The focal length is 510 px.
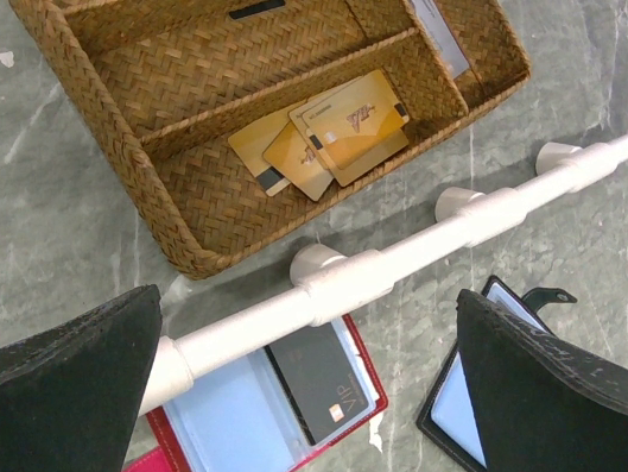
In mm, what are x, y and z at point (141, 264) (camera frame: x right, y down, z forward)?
(-113, 19, 340)

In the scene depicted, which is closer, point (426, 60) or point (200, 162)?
point (200, 162)

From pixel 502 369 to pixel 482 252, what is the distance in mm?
380

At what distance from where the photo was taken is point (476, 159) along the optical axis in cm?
49.0

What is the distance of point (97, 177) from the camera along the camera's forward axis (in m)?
0.340

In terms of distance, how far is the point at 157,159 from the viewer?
0.346 m

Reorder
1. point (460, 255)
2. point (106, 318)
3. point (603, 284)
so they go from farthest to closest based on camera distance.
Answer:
point (603, 284), point (460, 255), point (106, 318)

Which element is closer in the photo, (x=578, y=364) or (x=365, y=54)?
(x=578, y=364)

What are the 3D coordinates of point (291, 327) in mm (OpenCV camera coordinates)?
(-14, 57, 319)

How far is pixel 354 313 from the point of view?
0.400 meters

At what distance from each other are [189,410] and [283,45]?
0.940 ft

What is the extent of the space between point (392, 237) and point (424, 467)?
18.5cm

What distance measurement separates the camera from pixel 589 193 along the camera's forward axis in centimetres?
55.3

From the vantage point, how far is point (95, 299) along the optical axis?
325 mm

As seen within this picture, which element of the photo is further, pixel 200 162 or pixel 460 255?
pixel 460 255

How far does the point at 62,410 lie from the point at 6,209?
0.863ft

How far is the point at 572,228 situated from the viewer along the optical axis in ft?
1.738

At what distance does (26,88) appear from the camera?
1.088ft

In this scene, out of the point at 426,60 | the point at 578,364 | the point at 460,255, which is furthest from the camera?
the point at 460,255

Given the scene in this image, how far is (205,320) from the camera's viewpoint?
13.85 inches

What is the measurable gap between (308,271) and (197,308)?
0.079 m

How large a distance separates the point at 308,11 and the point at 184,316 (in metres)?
0.274

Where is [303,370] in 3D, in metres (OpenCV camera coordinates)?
(-0.007, 0.095, 0.363)
